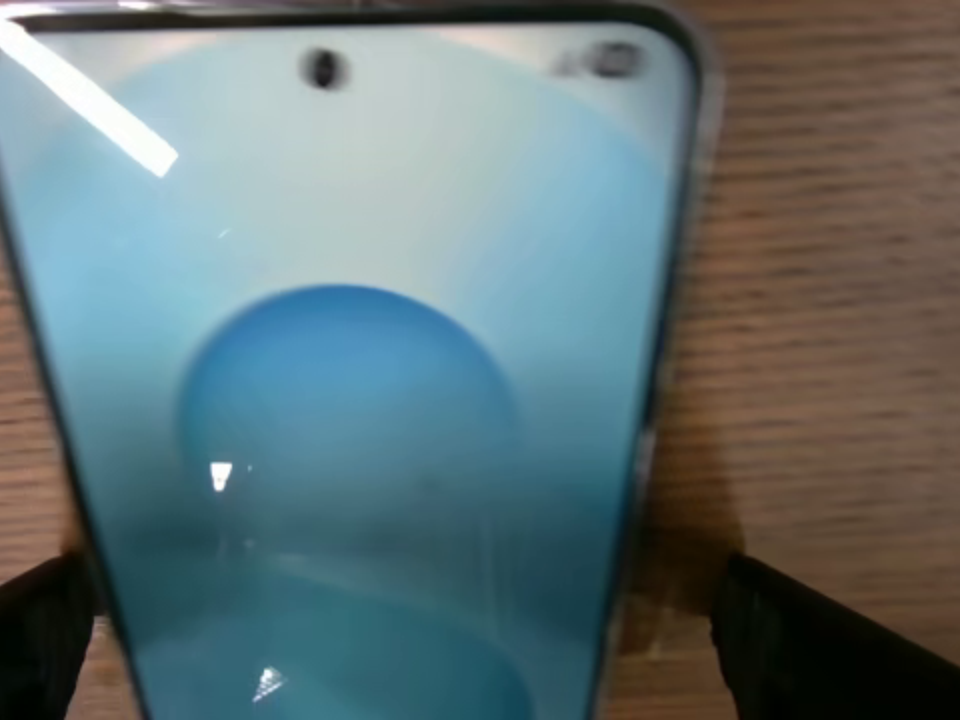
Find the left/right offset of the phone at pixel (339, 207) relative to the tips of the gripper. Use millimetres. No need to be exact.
left: 6 millimeters
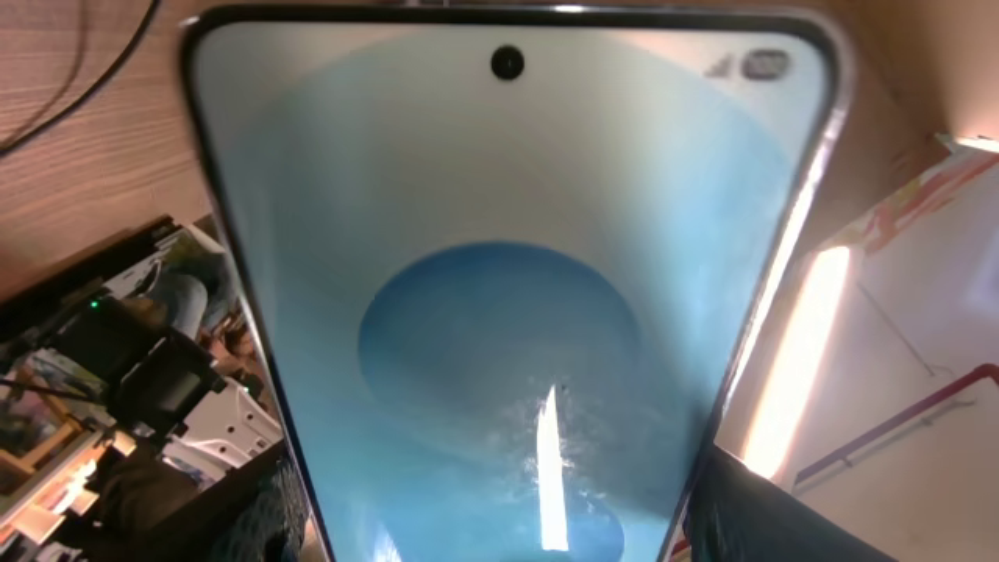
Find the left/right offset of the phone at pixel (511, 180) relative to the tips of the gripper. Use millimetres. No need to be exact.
right: 2 millimeters
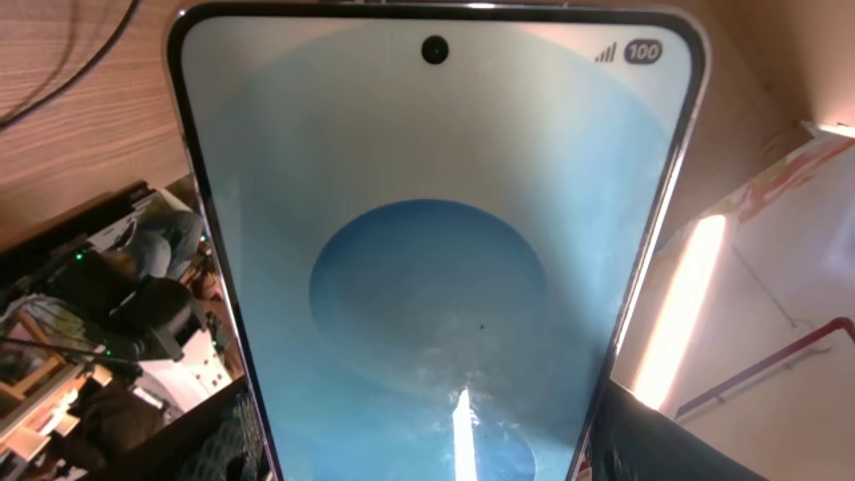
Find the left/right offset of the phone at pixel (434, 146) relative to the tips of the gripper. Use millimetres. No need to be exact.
right: 2 millimeters
